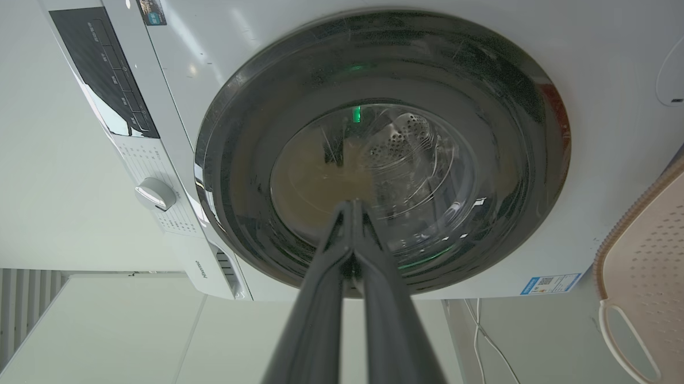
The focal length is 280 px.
I want to know how far point <210, 157> is from the camera. Answer in centimetres. A rough figure will do. Return JSON. Answer: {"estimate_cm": 34}
quick check: point <193, 103> or point <425, 27> closer to cam? Return JSON. Answer: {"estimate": "point <425, 27>"}
How far back from the lens is point <256, 144>? Answer in centimetres. A rough figure will do. Return JSON. Answer: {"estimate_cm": 35}
